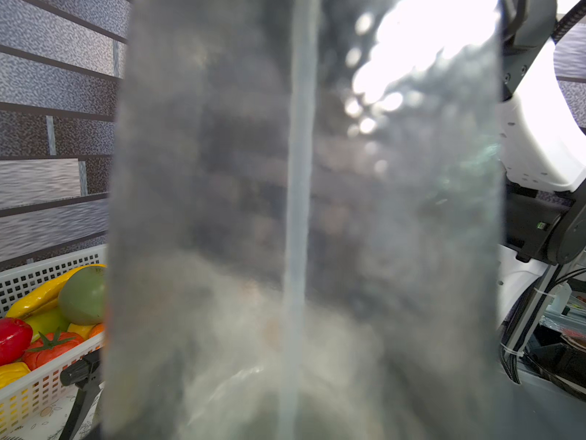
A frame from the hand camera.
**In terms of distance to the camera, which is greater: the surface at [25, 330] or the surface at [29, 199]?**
the surface at [29, 199]

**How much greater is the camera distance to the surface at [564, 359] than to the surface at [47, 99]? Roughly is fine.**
18 centimetres

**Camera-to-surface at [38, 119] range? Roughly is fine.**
45 centimetres

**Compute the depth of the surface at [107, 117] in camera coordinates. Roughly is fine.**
58 centimetres

